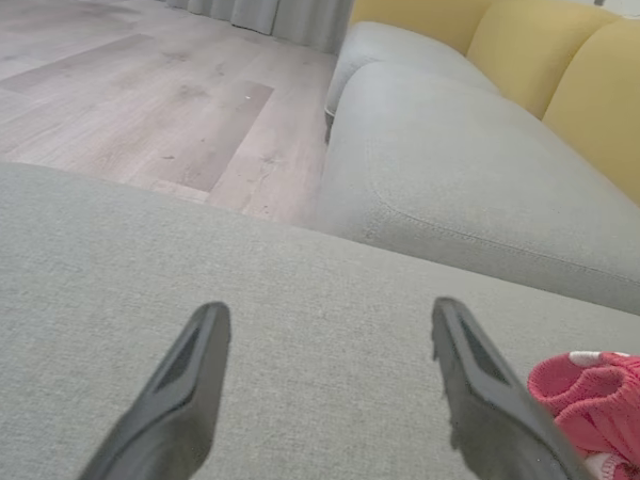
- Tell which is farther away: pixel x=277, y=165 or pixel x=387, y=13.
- pixel x=387, y=13
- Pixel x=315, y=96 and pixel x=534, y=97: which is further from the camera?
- It's pixel x=315, y=96.
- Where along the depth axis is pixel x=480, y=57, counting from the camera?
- That's 2.44 m.
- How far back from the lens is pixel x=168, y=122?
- Depth: 1.66 m.
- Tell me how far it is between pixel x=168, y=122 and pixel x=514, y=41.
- About 1.36 m, straight-line.
